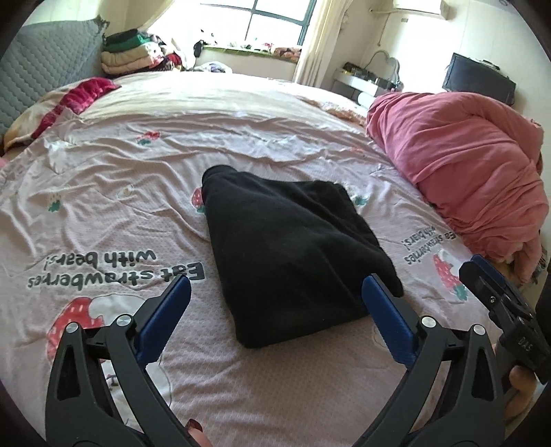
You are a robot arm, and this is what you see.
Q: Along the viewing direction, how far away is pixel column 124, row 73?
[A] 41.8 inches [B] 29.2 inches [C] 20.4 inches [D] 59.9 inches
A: A
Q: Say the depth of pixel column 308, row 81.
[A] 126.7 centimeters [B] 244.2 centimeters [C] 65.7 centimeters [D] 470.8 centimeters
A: B
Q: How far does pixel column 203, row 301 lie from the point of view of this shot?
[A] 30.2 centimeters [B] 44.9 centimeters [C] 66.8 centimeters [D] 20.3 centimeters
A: D
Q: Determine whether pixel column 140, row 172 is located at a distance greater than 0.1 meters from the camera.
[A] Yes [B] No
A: A
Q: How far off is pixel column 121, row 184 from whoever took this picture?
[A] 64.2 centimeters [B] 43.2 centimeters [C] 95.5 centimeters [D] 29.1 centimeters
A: D
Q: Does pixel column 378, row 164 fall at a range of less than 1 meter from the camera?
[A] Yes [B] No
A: A
